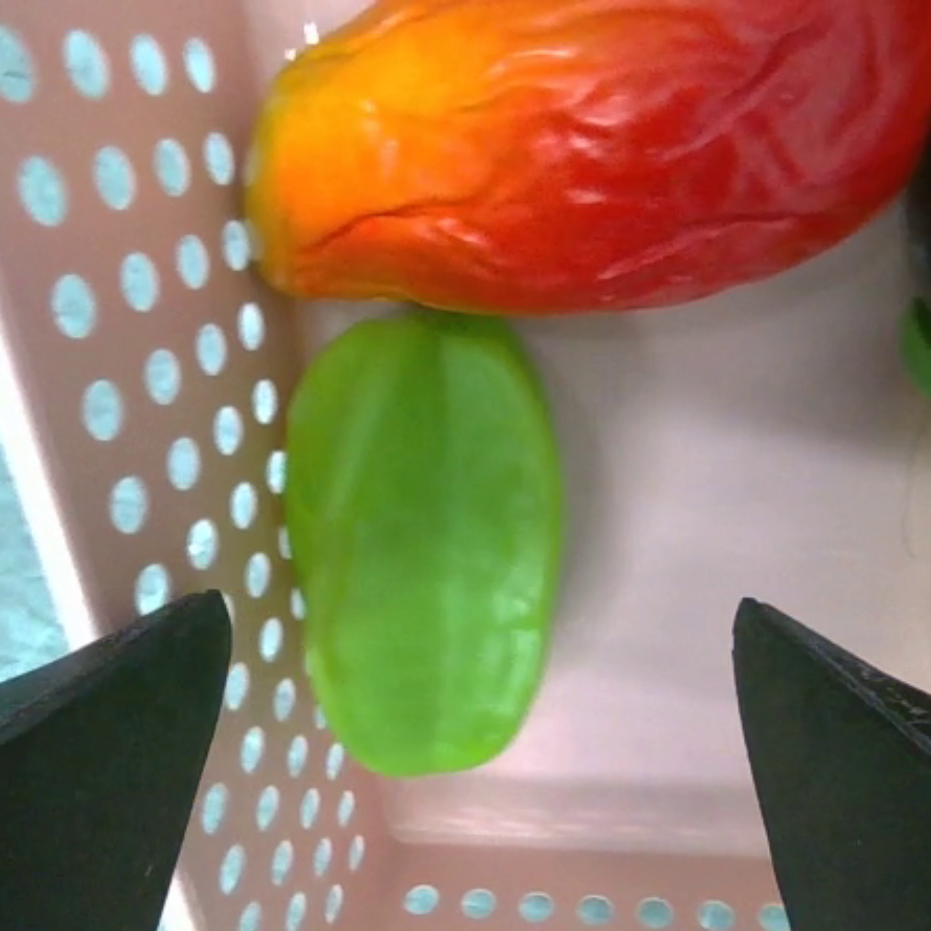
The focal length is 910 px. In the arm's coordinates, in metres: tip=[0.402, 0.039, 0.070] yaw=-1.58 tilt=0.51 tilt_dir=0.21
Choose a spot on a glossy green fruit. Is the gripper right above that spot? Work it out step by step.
Glossy green fruit: pixel (422, 498)
Spot straight below the gripper: (492, 573)
Offset right in the picture: about -0.013 m
Offset up in the picture: about 0.013 m
Picture right, in the arm's axes = (cos(yaw), sin(yaw)) = (cos(-1.58), sin(-1.58)) = (-0.009, -1.000)
Picture up, in the arm's axes = (-sin(yaw), cos(yaw)) = (1.000, -0.009)
Move = offset right * picture right + offset up * picture up = -0.013 * (-0.009, -1.000) + 0.013 * (1.000, -0.009) = (0.013, 0.013) m
Target = tip + move = (0.402, 0.039) + (0.013, 0.013) = (0.415, 0.052) m
Length of the move = sqrt(0.013^2 + 0.013^2) = 0.018 m
Lined up (within 0.02 m)? 0.018 < 0.02, so yes
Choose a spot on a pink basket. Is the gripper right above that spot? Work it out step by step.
Pink basket: pixel (552, 879)
Spot straight below the gripper: (492, 573)
Offset right in the picture: about 0.011 m
Offset up in the picture: about -0.104 m
Picture right, in the arm's axes = (cos(yaw), sin(yaw)) = (cos(-1.58), sin(-1.58)) = (-0.009, -1.000)
Picture up, in the arm's axes = (-sin(yaw), cos(yaw)) = (1.000, -0.009)
Move = offset right * picture right + offset up * picture up = 0.011 * (-0.009, -1.000) + (-0.104) * (1.000, -0.009) = (-0.104, -0.010) m
Target = tip + move = (0.402, 0.039) + (-0.104, -0.010) = (0.298, 0.029) m
Length of the move = sqrt((-0.104)^2 + (-0.010)^2) = 0.104 m
Lined up (within 0.02 m)? 0.104 >= 0.02, so no
